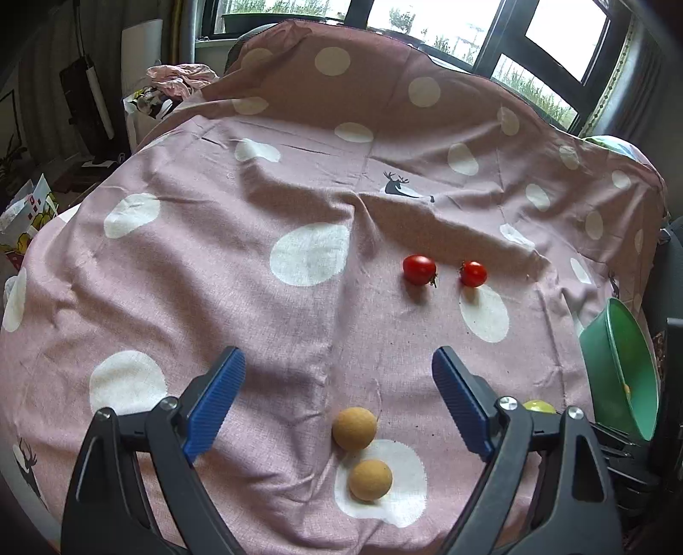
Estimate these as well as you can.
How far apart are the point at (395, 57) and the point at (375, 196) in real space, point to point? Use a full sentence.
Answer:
Measured point to point, the point at (395, 57) and the point at (375, 196) are 14.4 in apart.
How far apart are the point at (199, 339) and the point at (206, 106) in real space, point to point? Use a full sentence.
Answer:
Measured point to point, the point at (199, 339) and the point at (206, 106) are 15.9 in apart.
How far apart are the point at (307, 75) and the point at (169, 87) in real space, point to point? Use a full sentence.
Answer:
Measured point to point, the point at (307, 75) and the point at (169, 87) are 11.3 in apart.
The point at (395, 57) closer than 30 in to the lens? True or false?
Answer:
True.
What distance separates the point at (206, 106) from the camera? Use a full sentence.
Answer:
Along the camera's viewing axis, the point at (206, 106) is 13.0 in out.
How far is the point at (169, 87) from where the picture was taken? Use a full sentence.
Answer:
The camera is separated from the point at (169, 87) by 13.1 in.
